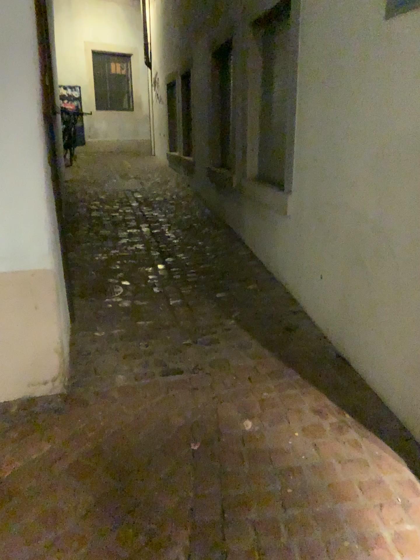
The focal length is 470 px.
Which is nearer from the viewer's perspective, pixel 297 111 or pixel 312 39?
pixel 312 39

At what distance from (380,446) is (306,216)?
1.40 metres

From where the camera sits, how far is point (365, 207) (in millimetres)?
2070

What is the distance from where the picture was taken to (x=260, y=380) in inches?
87.8

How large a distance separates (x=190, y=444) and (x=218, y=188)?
345 cm

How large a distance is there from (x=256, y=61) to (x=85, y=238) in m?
2.11

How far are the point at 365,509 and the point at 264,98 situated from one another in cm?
278

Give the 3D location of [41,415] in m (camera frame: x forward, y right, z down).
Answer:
(1.90, -0.69, 0.58)

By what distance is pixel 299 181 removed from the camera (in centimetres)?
282

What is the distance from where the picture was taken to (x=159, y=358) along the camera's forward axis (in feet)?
7.90

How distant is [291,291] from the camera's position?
3104 millimetres

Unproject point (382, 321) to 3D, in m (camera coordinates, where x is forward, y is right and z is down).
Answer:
(2.00, 0.74, 0.20)

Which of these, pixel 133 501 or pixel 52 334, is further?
pixel 52 334

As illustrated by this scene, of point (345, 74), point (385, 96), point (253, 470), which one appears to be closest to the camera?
point (253, 470)

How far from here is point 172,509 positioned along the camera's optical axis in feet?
5.04

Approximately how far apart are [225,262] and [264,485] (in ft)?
7.39

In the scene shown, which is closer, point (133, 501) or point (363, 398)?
point (133, 501)

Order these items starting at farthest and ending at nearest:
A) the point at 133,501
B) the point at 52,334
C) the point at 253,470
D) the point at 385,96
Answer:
the point at 52,334, the point at 385,96, the point at 253,470, the point at 133,501

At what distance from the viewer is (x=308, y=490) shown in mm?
1603

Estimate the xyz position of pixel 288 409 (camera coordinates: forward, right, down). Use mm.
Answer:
(2016, 345, 586)

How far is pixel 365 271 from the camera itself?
2115 millimetres

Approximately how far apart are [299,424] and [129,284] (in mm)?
1754

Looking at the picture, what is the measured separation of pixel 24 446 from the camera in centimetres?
174
